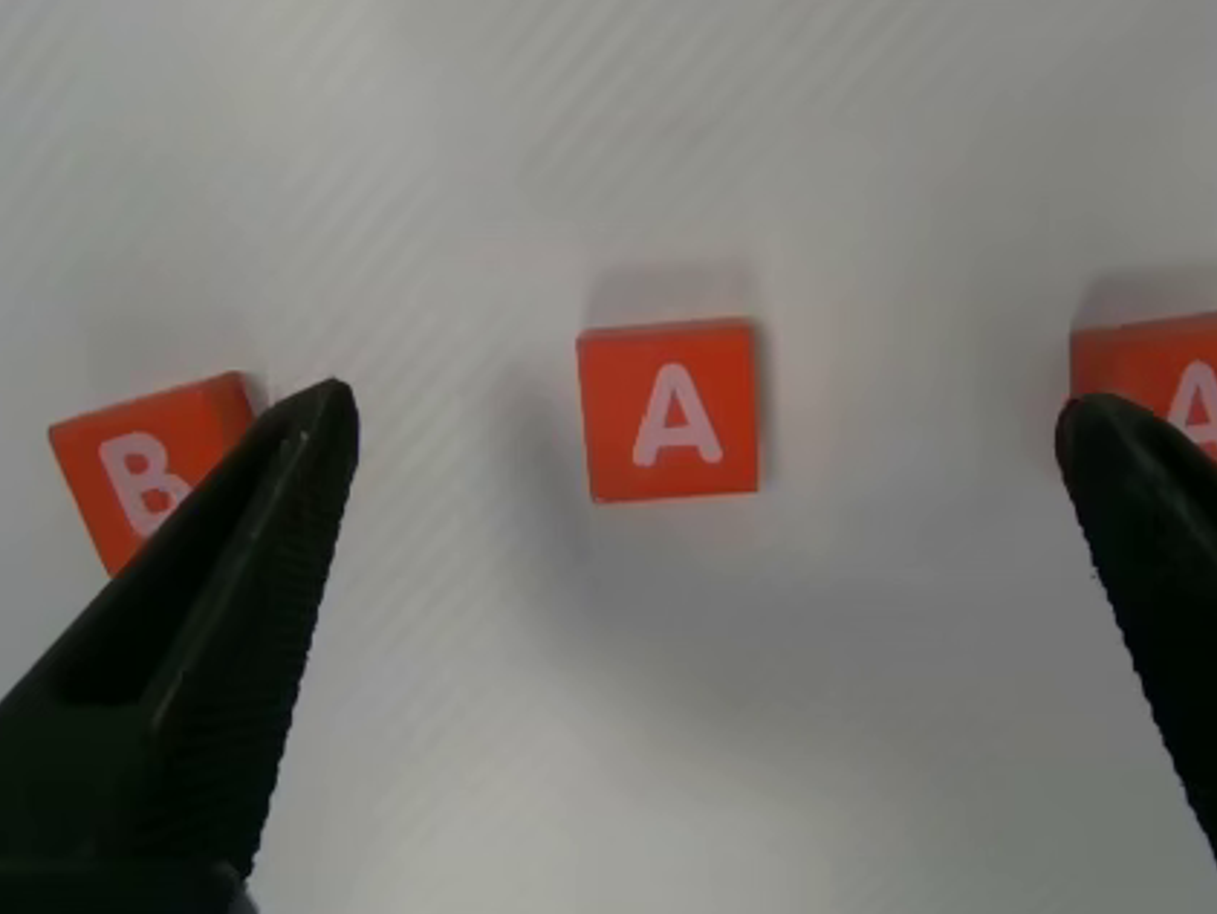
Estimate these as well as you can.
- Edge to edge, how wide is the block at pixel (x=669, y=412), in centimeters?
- Approximately 3.0 centimeters
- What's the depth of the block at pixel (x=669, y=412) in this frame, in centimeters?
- Approximately 16.0 centimeters
